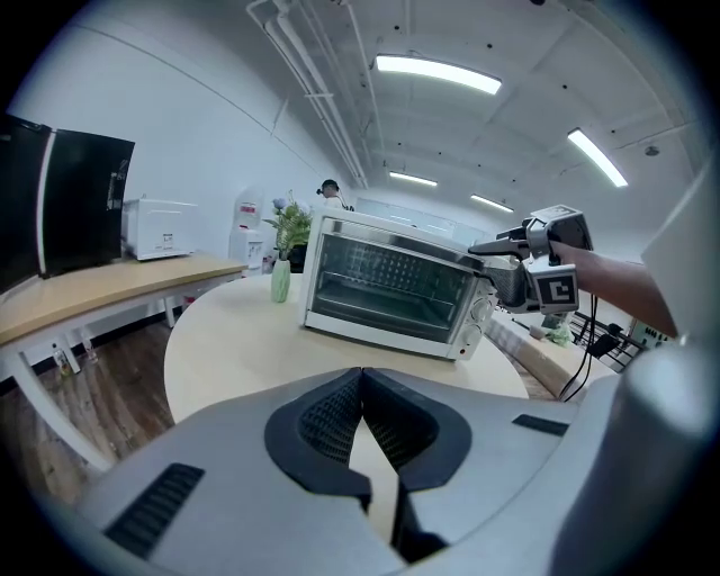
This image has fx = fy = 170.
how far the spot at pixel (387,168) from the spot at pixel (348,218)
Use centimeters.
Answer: Just about 631.7 cm.
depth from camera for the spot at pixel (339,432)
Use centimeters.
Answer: Somewhere near 7.6 cm.
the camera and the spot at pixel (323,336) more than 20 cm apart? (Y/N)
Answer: Y
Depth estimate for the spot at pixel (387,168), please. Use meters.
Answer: The depth is 5.141 m.
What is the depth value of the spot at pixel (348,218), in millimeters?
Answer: It's 304 mm away.
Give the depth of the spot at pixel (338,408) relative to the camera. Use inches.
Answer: Close to 3.1 in.
